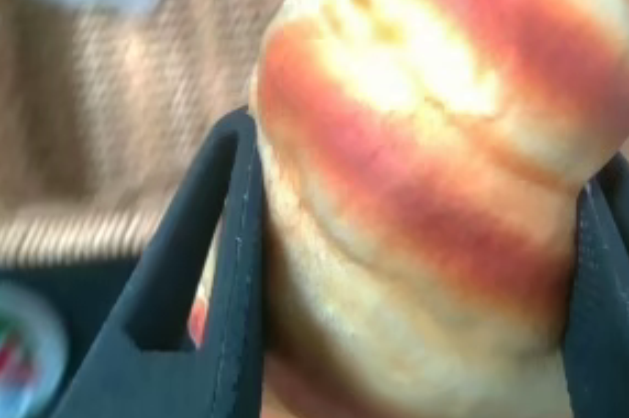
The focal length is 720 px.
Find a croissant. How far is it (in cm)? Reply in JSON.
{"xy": [454, 80], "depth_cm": 8.4}
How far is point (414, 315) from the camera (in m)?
0.092
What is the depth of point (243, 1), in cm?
27.1
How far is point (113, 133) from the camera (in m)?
0.277
